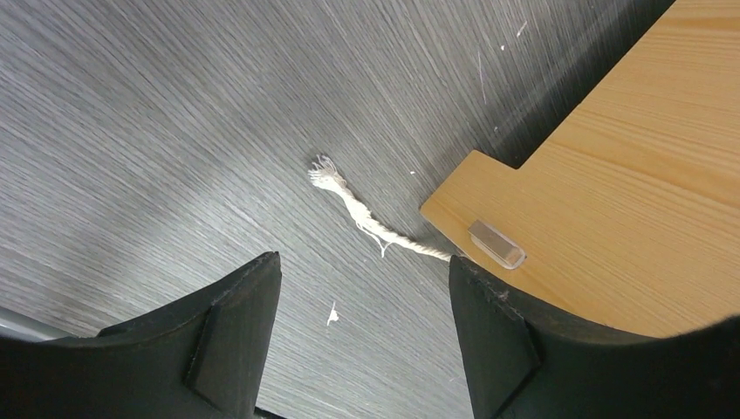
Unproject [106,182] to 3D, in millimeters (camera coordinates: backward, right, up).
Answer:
(-191, -135, 15)

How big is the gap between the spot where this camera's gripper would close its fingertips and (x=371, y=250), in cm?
13.4

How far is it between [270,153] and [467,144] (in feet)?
0.460

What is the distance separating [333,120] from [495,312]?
6.42 inches

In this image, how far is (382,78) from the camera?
0.739 ft

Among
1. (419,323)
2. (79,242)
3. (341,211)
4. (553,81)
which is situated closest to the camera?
(79,242)

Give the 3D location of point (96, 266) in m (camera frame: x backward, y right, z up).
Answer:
(-0.208, -0.152, -0.030)

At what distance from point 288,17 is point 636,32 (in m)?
0.272

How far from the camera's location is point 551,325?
0.072 meters

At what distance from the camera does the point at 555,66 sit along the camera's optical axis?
27.4 centimetres

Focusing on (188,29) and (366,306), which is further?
(366,306)

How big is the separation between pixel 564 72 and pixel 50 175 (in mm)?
327

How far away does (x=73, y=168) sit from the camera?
0.598 feet

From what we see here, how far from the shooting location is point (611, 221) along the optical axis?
0.194 m

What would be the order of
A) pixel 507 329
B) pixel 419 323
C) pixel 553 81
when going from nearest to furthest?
1. pixel 507 329
2. pixel 553 81
3. pixel 419 323

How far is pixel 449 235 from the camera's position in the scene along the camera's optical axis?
10.02 inches

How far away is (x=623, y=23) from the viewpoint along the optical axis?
0.921 ft

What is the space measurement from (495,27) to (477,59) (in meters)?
0.022

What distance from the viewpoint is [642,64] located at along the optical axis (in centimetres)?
22.8

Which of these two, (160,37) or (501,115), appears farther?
(501,115)

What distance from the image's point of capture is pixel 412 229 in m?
0.288

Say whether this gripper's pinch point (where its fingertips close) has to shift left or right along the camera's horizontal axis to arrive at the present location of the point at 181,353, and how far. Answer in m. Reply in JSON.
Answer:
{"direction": "left", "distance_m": 0.033}

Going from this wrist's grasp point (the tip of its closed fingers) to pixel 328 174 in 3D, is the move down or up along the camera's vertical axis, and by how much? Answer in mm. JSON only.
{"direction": "up", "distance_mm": 42}

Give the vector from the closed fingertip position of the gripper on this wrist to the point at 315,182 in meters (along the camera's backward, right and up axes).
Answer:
(-0.089, -0.032, 0.037)

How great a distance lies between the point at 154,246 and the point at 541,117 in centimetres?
28.3

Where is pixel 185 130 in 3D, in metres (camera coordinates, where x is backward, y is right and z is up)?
(-0.195, -0.096, 0.042)

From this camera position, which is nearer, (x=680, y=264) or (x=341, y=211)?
(x=680, y=264)
